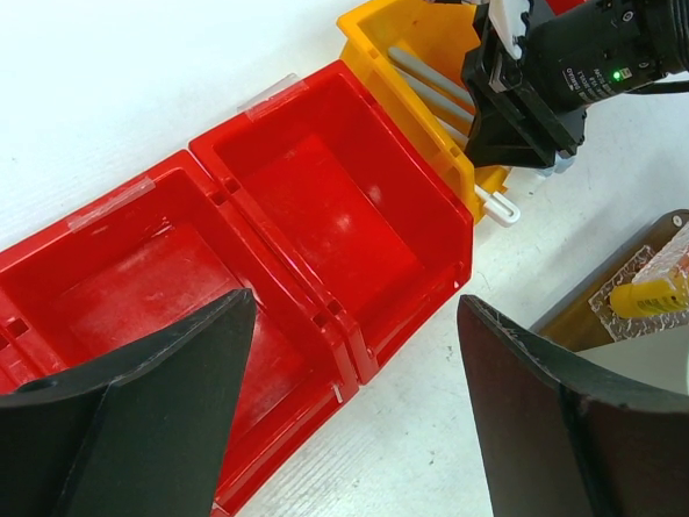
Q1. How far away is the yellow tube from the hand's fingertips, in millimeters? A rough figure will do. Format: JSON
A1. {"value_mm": 293}

